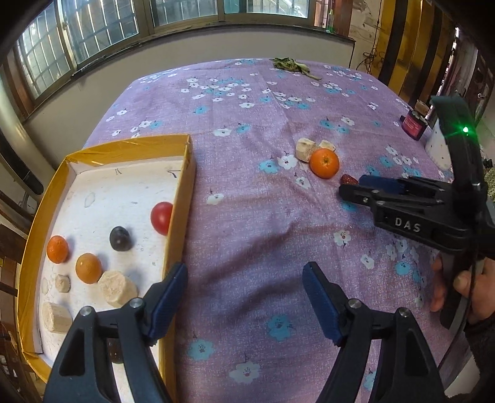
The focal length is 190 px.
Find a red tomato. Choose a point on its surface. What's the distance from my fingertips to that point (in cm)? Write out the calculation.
Where the fingertips would meet: at (244, 263), depth ≈ 13.1 cm
Red tomato: at (160, 214), depth ≈ 16.5 cm
Ahead = object depth - fingertip depth = 16.5 - 13.1 = 3.4 cm
Right of the fingertips ≈ -7.7 cm
Down from the fingertips ≈ -3.4 cm
Distance = √(ahead² + right² + down²) = √(3.4² + (-7.7)² + (-3.4)²) = 9.1 cm
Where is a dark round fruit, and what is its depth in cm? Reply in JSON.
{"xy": [121, 242], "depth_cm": 15.9}
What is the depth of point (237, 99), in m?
0.32
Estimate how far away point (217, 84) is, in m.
0.36
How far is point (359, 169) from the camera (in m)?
0.22
